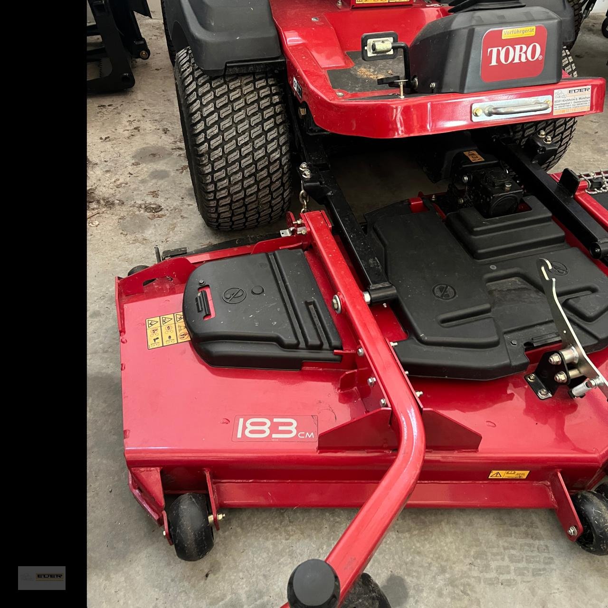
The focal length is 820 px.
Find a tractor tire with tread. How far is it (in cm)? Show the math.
Position in the image: (234, 144)
Edge pixels: (187, 47), (256, 224)
Size in pixels = √((256 − 187)² + (224 − 47)²) = 190 px
True size ≈ 66.5 cm
Distance from the camera = focal length × true size ÷ size in pixels = 820 × 66.5 ÷ 190 = 287.0 cm
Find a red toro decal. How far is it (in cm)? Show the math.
Position in the image: (275, 429)
Edge pixels: (232, 429), (316, 428)
Size in pixels = √((316 − 232)² + (429 − 428)²) = 84 px
True size ≈ 22.8 cm
Distance from the camera = focal length × true size ÷ size in pixels = 820 × 22.8 ÷ 84 = 222.6 cm
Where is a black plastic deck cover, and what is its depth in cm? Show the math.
Position in the image: (259, 312)
Edge pixels: (184, 298), (334, 327)
Size in pixels = √((334 − 184)² + (327 − 298)²) = 153 px
True size ≈ 45.2 cm
Distance from the camera = focal length × true size ÷ size in pixels = 820 × 45.2 ÷ 153 = 242.2 cm
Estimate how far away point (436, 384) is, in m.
2.38
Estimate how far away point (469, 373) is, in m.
2.31
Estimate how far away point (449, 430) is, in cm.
215.1
